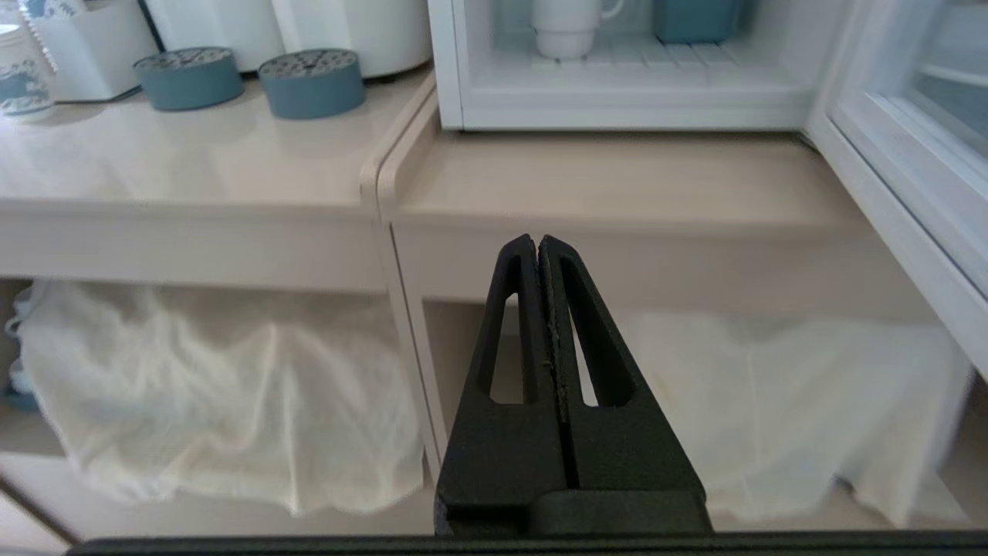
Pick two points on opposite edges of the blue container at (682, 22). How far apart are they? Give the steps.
Physical span ≈ 8.6 cm
Edge pixels: (654, 22), (736, 22)
Span in the image = 736 − 654 = 82 px
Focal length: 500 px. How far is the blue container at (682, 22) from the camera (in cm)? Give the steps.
Distance from the camera = focal length × physical span ÷ span in the image = 500 × 8.6 ÷ 82 = 52.4 cm
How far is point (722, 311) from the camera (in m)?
0.448
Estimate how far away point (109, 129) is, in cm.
59.9
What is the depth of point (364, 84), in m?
0.679
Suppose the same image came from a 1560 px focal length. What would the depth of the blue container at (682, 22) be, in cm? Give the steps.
Distance from the camera = focal length × physical span ÷ span in the image = 1560 × 8.6 ÷ 82 = 163.6 cm
